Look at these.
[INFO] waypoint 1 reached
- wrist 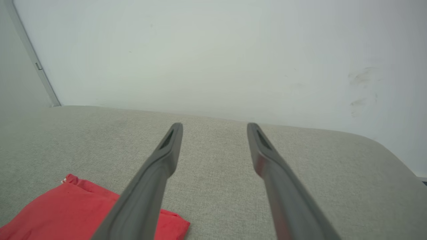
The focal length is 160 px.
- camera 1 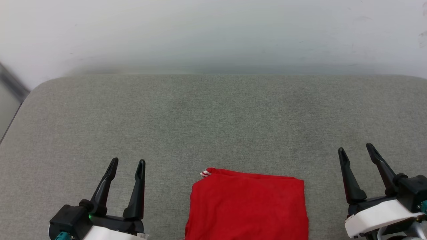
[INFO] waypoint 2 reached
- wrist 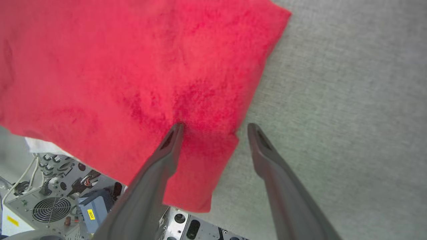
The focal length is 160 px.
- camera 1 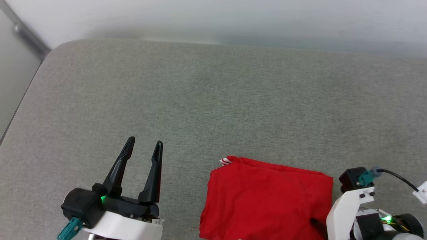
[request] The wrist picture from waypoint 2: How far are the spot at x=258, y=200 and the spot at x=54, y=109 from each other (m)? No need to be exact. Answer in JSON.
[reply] {"value_m": 0.21}
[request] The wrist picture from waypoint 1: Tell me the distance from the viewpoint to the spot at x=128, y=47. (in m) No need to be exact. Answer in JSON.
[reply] {"value_m": 0.65}
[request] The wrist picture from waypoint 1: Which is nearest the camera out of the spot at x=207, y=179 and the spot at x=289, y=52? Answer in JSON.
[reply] {"value": "spot at x=207, y=179"}
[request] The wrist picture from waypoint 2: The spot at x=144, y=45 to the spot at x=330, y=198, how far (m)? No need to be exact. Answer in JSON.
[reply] {"value_m": 0.18}
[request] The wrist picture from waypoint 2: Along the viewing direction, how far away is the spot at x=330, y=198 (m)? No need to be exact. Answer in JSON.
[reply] {"value_m": 0.12}
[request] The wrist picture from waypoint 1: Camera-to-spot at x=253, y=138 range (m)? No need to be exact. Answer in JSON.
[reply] {"value_m": 0.10}
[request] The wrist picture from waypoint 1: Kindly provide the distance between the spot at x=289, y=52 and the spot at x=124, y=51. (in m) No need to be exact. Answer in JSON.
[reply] {"value_m": 0.63}
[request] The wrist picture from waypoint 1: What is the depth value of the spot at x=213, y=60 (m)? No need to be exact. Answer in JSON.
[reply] {"value_m": 0.60}
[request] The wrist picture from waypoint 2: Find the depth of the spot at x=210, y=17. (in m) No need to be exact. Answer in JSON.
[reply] {"value_m": 0.11}
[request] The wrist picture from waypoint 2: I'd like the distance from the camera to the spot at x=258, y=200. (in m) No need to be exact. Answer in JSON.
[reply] {"value_m": 0.13}
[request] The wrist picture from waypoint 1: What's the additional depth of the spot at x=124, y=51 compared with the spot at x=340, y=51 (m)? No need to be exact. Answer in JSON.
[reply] {"value_m": 0.16}
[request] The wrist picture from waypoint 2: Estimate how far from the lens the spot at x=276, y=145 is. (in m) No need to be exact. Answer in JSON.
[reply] {"value_m": 0.12}
